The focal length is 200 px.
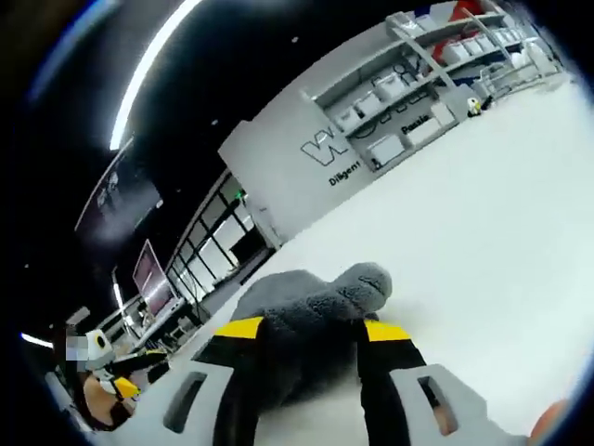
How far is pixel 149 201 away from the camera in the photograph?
1.678ft

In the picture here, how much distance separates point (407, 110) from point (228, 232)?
13.763 ft

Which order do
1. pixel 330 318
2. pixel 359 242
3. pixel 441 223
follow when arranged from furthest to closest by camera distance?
pixel 359 242 → pixel 441 223 → pixel 330 318

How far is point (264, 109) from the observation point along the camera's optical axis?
8.559ft

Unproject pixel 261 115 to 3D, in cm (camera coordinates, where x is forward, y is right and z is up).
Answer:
(265.3, -72.6, 181.9)

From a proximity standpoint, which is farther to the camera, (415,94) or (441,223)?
(415,94)

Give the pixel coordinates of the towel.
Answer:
[306, 311]

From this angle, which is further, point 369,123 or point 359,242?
point 369,123

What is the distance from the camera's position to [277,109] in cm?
257.5

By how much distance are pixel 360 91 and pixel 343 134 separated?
975mm

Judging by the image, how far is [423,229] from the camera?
0.222 m

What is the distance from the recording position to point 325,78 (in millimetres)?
2237

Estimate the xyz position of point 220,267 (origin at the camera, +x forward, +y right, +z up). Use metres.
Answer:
(4.636, -2.229, -0.925)

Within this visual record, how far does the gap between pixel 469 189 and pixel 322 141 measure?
2.666 m

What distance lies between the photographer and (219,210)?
4098 millimetres

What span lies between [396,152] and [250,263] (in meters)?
2.316

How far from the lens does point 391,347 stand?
0.073 meters

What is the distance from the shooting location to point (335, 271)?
12.41 inches
